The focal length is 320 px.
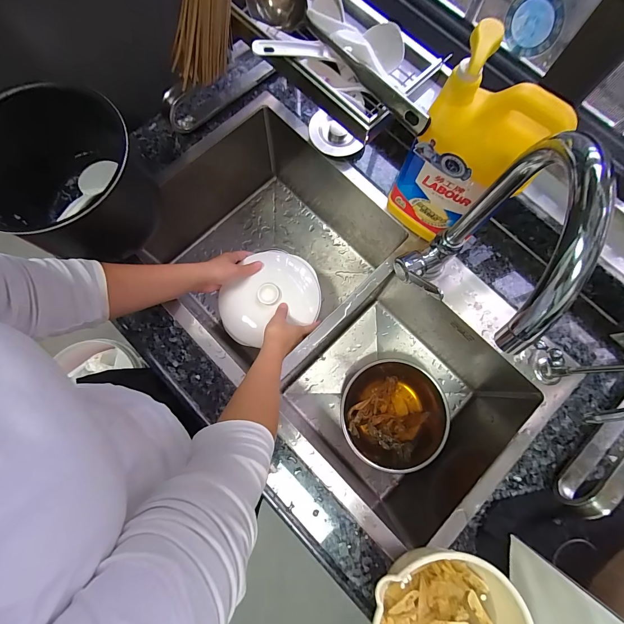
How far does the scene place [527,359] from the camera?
51.5 centimetres

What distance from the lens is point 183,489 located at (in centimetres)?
22.0

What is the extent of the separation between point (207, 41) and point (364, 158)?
30.2 centimetres

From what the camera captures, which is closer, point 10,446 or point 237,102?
point 10,446

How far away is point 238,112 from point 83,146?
270 mm

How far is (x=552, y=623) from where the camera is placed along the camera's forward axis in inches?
14.90

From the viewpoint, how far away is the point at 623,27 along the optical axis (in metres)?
0.351

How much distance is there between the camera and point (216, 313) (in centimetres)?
72.4

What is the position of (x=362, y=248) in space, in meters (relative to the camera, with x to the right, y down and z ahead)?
(0.118, -0.148, 0.744)

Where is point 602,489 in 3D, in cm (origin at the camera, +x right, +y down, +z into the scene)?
(36.6, 22.4, 40.4)

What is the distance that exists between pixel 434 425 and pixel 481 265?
12.63 inches

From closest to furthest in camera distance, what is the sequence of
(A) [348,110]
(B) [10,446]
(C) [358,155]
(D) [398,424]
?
(B) [10,446] < (A) [348,110] < (C) [358,155] < (D) [398,424]

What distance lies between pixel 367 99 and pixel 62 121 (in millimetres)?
446

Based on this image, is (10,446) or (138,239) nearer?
(10,446)

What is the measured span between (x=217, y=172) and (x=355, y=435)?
0.593 meters

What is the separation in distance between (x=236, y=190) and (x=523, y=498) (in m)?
0.783

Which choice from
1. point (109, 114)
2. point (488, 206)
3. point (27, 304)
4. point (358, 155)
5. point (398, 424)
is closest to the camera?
point (27, 304)

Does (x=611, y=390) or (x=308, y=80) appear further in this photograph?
(x=611, y=390)

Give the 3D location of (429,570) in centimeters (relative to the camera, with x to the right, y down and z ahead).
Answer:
(15.2, 33.3, 41.3)

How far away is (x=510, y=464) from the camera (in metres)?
0.477

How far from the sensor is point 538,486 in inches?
18.40

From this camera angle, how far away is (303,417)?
67.7 cm

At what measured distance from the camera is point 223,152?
2.081 ft
